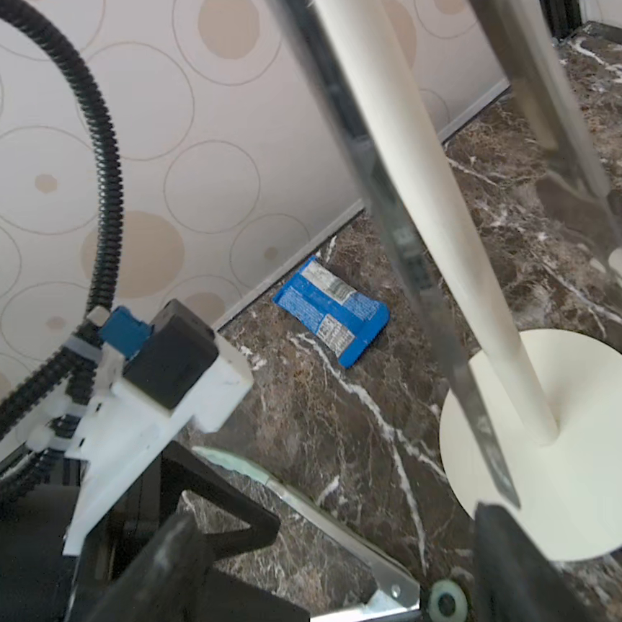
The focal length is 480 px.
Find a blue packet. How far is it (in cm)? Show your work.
Position in the image: (336, 313)
Endpoints: (311, 331), (352, 288)
Apparent span = √((352 − 311)² + (331 − 288)²) = 59 px
Real span ≈ 5.5 cm
Depth = focal length × real span / apparent span = 480 × 5.5 / 59 = 44.7 cm
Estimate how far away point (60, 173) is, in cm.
46.2
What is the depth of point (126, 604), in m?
0.069
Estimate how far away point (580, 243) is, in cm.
38.4
